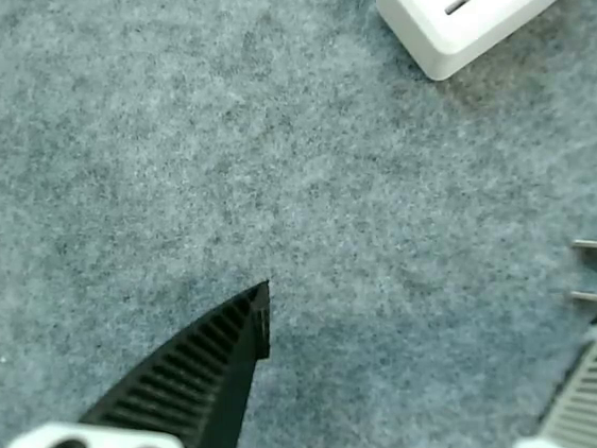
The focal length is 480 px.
**Question:** Is the spot at pixel (62, 241) set back farther from the camera than the spot at pixel (467, 61)? Yes or no?
**Answer:** Yes.

**Question:** So how far away from us is the spot at pixel (531, 36) in this picture? Round it.
**Answer:** 12 centimetres.

**Question:** How far does the camera sit from the spot at pixel (354, 401)? Round it.
**Answer:** 13 centimetres.

**Question:** From where this photo was taken, how far away is the spot at pixel (511, 388)? Round it.
**Answer:** 12 centimetres.

**Question:** Let me know the depth of the spot at pixel (112, 133). Round it.
**Answer:** 15 centimetres.

**Question:** At what distance from the camera does the spot at pixel (43, 398) appear? Round it.
**Answer:** 15 centimetres.

**Question:** How far would I have to move to get from the spot at pixel (354, 401) to the spot at pixel (467, 61) in a straight line? Round it.
**Answer:** 9 centimetres.

